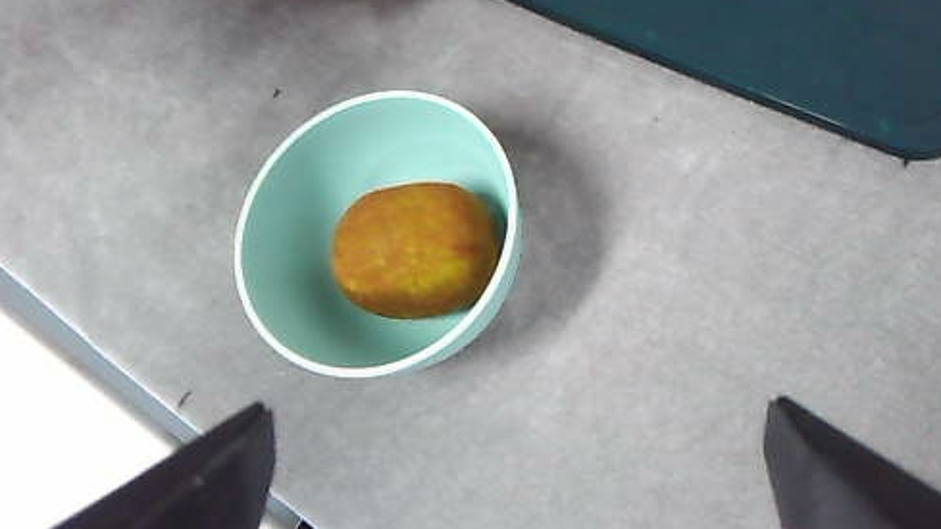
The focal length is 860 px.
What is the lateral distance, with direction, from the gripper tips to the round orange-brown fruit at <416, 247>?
left: 4.1 centimetres
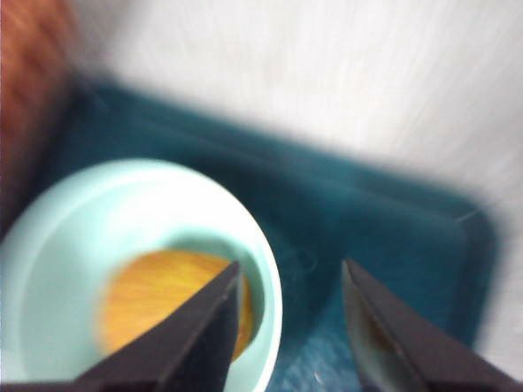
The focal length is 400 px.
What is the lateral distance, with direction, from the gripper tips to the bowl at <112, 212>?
left: 8.5 centimetres
